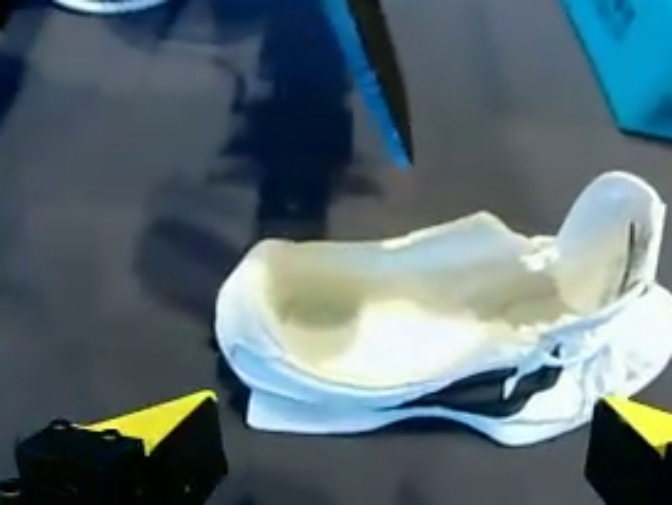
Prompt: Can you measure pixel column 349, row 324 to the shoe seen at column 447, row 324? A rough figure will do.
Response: 58mm.

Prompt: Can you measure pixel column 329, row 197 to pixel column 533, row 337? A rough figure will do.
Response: 194mm.

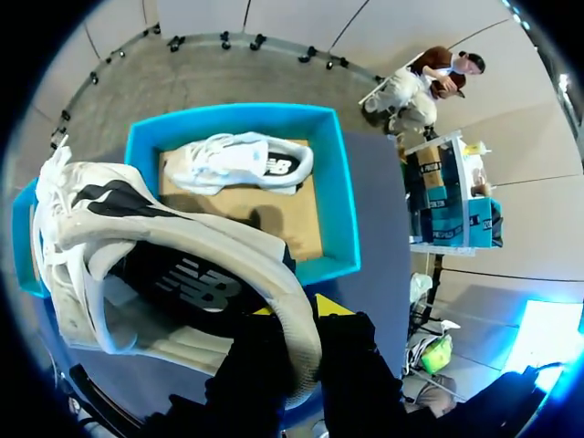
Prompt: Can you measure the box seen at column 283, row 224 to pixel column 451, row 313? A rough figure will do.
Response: 1798mm.

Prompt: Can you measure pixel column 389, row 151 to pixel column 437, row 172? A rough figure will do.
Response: 816mm.

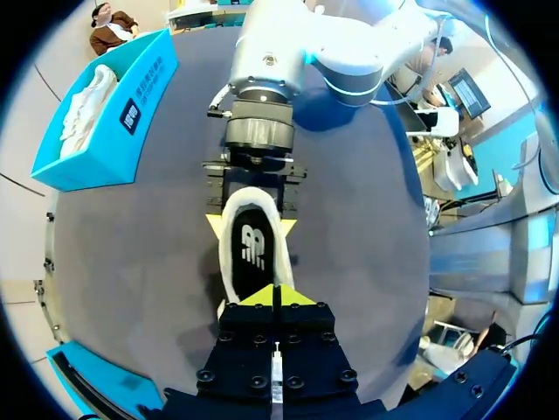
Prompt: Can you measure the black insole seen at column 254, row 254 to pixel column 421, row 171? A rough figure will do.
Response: 1878mm.

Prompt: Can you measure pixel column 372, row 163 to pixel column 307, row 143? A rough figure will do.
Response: 148mm.

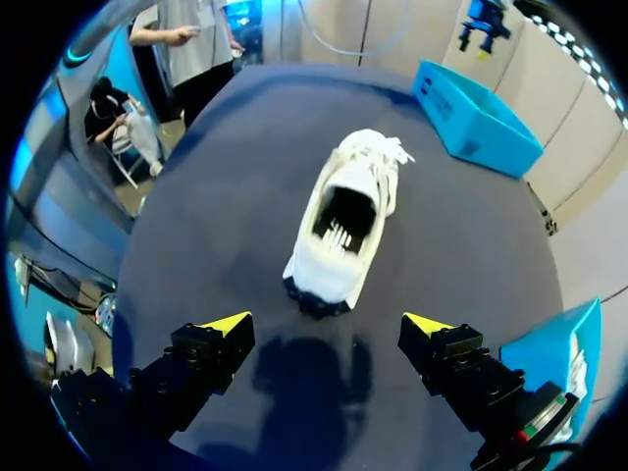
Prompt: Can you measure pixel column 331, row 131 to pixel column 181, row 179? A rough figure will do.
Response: 313mm.

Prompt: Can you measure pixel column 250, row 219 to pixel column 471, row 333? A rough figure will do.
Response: 284mm.

